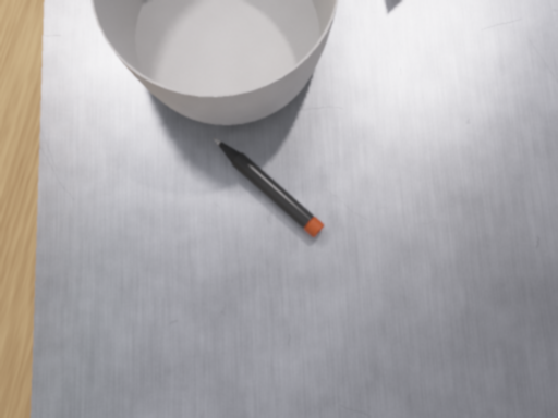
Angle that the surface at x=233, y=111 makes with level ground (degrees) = 85
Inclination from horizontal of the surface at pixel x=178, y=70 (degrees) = 0
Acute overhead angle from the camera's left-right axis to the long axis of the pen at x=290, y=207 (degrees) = 42
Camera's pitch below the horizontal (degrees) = 81
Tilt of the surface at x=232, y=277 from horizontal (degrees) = 0
